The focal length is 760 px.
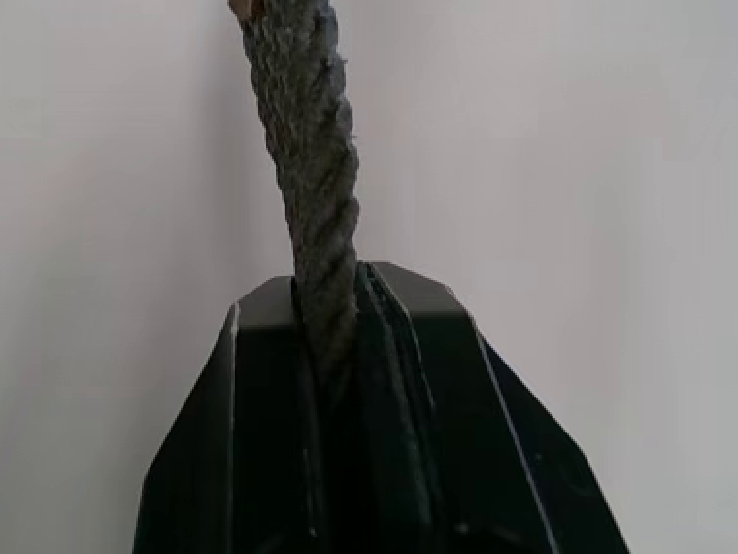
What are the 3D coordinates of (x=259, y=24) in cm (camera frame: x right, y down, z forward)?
(-1.2, -2.8, 8.1)

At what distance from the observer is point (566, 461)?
0.067 meters

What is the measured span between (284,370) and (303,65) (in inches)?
1.16

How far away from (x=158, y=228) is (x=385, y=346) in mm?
108

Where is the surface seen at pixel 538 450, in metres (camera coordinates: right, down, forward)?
(0.014, 0.014, 0.066)

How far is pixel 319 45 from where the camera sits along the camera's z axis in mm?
72

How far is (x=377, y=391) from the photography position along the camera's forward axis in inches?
2.61

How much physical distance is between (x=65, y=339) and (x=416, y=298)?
0.368 ft

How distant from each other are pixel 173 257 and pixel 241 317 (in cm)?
9.5

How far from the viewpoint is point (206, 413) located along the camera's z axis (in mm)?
66

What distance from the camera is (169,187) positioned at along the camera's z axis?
6.58 inches

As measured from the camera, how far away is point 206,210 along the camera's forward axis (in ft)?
0.543

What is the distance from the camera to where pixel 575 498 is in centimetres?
6.5

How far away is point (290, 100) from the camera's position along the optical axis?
0.248ft

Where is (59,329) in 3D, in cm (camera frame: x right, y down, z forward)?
(-6.9, 1.2, 16.2)

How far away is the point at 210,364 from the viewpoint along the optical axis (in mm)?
70

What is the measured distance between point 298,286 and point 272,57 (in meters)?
0.025
